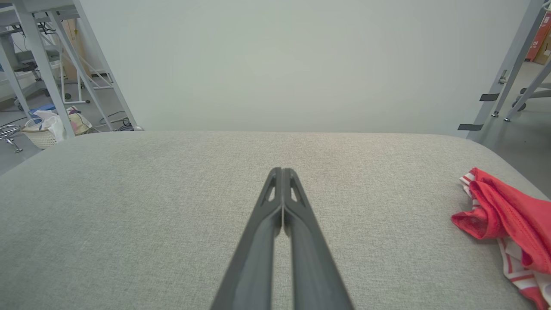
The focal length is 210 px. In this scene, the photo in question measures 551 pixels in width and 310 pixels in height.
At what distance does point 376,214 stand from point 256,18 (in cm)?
53.9

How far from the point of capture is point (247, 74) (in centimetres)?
64.2

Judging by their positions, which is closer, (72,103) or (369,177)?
(369,177)

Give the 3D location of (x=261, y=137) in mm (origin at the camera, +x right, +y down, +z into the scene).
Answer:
(-29, -36, 479)

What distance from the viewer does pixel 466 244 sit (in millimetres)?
238

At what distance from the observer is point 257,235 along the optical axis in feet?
0.228

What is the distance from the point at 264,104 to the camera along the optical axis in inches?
27.18

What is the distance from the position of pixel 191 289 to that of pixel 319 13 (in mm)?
603

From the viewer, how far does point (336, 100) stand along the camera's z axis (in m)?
0.638

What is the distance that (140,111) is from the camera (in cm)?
81.5

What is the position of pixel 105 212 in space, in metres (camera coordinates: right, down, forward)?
(-0.255, 0.089, 0.313)

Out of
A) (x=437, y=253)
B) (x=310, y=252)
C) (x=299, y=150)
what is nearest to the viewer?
(x=310, y=252)

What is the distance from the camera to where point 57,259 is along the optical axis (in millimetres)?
257

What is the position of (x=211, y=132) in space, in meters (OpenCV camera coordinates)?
(-0.156, -0.051, 0.524)

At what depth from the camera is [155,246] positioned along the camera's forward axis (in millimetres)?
262

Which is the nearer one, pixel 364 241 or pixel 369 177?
pixel 364 241

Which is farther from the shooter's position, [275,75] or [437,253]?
[275,75]

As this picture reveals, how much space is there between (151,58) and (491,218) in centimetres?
86.6

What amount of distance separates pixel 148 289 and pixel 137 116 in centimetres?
79.3

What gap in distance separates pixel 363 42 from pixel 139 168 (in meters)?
0.589

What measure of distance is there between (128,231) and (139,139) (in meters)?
0.298

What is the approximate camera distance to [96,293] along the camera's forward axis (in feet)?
0.732

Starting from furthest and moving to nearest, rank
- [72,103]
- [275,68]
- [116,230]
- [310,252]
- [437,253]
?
[72,103]
[275,68]
[116,230]
[437,253]
[310,252]
